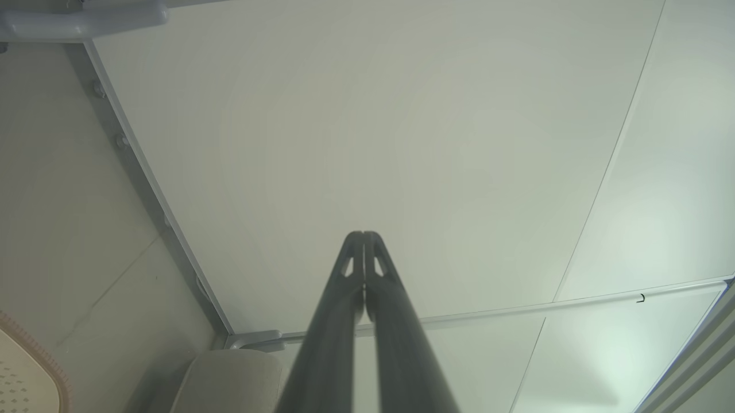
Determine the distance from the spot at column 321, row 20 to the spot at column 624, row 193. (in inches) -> 31.5 inches
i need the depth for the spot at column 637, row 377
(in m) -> 1.115 metres
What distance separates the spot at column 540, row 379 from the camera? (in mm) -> 1089 millimetres
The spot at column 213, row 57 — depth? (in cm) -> 49.3 centimetres
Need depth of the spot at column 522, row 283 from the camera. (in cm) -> 81.8 centimetres
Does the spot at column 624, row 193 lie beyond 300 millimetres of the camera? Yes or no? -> yes
